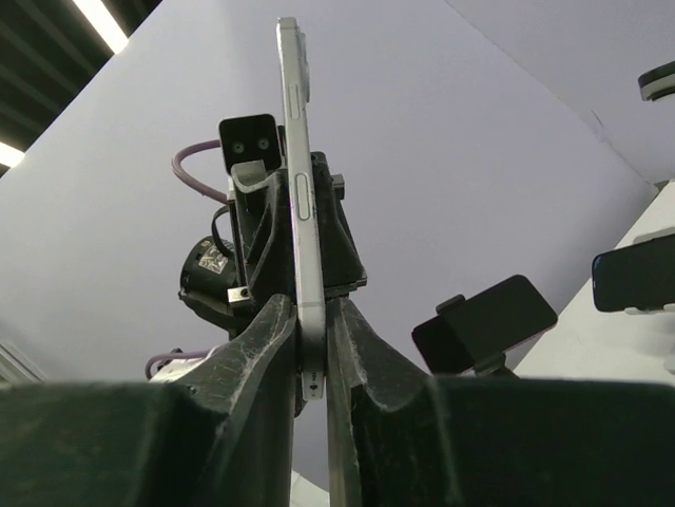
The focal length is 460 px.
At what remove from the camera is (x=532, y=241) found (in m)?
0.876

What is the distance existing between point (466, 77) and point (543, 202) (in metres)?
0.279

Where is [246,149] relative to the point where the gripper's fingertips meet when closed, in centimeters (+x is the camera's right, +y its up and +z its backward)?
(-5.8, 9.3, -17.8)

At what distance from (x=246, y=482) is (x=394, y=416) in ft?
0.092

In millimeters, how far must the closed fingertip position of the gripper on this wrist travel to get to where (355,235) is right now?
700

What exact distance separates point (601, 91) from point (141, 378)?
37.68 inches

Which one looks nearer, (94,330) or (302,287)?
(302,287)

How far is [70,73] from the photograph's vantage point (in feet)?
9.977

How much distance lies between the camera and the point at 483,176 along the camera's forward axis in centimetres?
87.1

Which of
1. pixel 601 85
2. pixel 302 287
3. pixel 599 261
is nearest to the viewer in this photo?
pixel 302 287

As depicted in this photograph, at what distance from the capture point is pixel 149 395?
0.033 metres

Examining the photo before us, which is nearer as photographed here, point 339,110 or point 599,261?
point 599,261

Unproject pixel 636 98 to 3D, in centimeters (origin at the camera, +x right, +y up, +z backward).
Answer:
(49.6, 25.7, -76.6)

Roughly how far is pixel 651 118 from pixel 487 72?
0.286 meters

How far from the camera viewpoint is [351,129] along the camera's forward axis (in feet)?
2.788

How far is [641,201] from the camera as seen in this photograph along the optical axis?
89.9 centimetres

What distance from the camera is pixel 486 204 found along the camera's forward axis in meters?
0.870

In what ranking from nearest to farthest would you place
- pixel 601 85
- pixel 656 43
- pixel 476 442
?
pixel 476 442 < pixel 656 43 < pixel 601 85

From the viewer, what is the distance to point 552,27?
30.12 inches

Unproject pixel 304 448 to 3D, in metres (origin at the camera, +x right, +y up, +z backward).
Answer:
(-0.061, -0.354, -0.826)

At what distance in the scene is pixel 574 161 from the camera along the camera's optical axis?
888mm

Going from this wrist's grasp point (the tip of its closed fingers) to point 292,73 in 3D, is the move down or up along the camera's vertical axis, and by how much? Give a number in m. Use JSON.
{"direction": "up", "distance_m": 0.079}

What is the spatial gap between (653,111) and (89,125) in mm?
974

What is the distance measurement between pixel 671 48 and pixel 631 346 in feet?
1.394

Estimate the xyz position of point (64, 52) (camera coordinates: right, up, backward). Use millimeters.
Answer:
(-1809, 1334, -2917)

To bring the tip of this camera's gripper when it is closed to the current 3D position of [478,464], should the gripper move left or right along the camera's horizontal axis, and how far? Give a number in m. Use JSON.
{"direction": "right", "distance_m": 0.018}

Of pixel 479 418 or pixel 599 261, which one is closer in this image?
pixel 479 418
